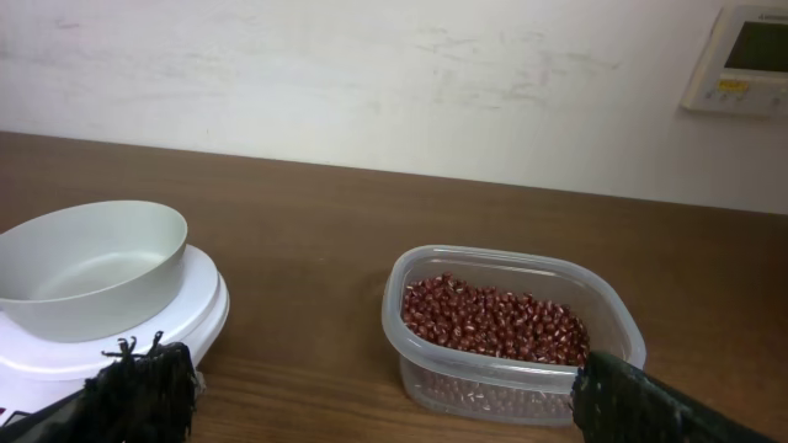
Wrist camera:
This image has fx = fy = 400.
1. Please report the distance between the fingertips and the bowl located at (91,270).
about 316 mm
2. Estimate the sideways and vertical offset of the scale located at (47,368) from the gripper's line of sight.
207 mm left, 109 mm down
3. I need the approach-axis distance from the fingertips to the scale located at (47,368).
about 107 mm
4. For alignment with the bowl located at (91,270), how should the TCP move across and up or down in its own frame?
234 mm left, 92 mm down
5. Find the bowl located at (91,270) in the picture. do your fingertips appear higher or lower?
lower
